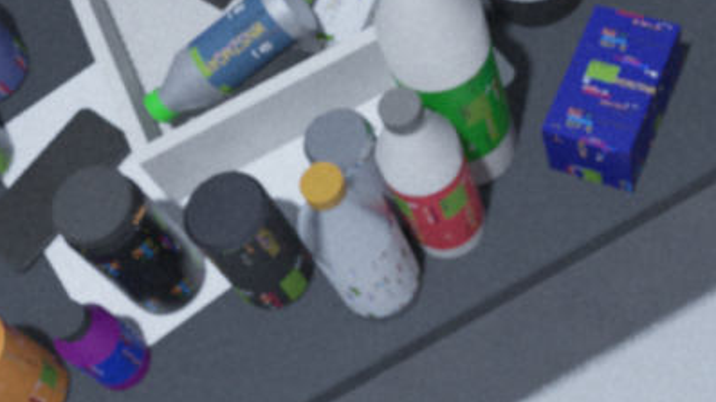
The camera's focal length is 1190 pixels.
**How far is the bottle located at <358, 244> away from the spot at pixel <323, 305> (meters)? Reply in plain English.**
Just about 0.148 m.

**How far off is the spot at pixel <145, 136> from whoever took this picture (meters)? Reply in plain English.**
It's about 0.977 m away.

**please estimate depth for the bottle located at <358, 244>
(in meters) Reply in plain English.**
0.815 m, roughly.

